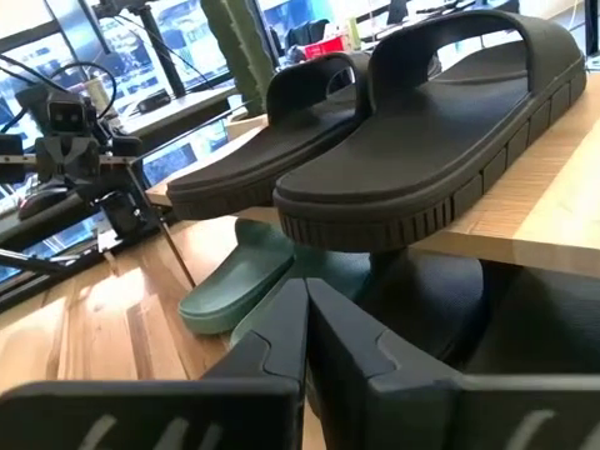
In the actual world, the point at (x=84, y=281) is how far from the point at (x=19, y=235)? Roughly 16.9 inches.
Distance of the point at (x=304, y=98) relative to the point at (x=235, y=269)? About 7.3 inches, straight-line.
Find out if the point at (x=304, y=98) is farther than 9 inches from the camera yes
